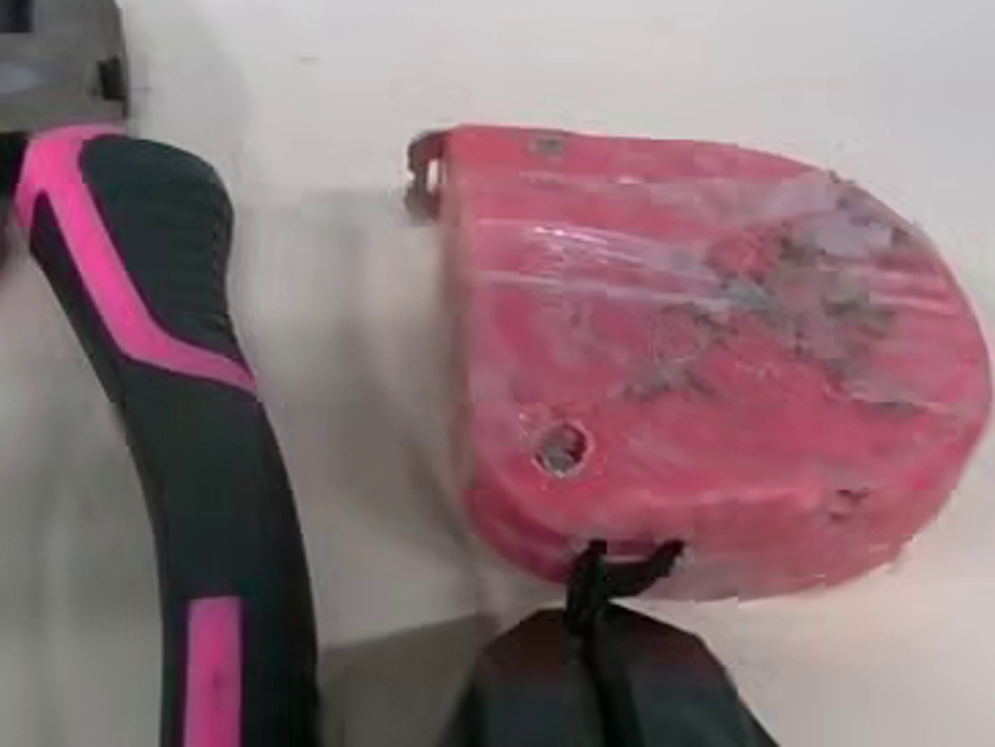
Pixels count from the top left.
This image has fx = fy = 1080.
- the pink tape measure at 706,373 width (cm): 5.5
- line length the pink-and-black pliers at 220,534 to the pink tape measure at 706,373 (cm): 4.7
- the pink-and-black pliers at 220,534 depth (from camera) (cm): 9.2
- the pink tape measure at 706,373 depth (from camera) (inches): 4.0
